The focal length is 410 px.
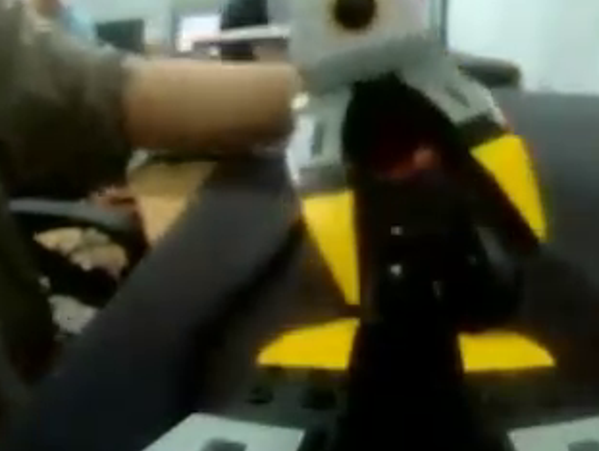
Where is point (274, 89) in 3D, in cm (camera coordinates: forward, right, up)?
(31.4, -2.3, 10.7)

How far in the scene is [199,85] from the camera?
322 mm

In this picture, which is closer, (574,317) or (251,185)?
(574,317)

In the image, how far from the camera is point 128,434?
10.9 centimetres

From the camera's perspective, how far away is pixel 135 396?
0.124 metres

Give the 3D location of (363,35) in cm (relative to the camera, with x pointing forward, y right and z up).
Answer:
(18.7, 3.0, 9.5)

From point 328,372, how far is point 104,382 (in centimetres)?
9.2

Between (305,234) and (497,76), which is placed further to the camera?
(497,76)

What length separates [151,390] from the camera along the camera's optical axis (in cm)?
12.7

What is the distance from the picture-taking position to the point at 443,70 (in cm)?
19.6

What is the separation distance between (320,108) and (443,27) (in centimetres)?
237.8

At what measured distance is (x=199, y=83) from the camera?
323 mm

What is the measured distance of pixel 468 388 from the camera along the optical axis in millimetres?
76

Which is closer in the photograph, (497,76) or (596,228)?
(596,228)

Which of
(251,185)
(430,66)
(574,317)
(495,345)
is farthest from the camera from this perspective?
(251,185)

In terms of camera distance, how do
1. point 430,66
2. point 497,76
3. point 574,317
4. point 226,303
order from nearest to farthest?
point 574,317 → point 226,303 → point 430,66 → point 497,76

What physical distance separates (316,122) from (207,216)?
0.096 meters

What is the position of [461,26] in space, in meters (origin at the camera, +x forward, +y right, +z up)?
(1.854, 0.838, 1.057)

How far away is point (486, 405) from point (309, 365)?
3.9cm

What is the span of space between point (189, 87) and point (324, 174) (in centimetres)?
20.5

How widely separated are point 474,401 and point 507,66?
4.728 feet

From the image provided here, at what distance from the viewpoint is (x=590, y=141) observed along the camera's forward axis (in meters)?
0.335

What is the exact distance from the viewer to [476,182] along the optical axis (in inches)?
5.66
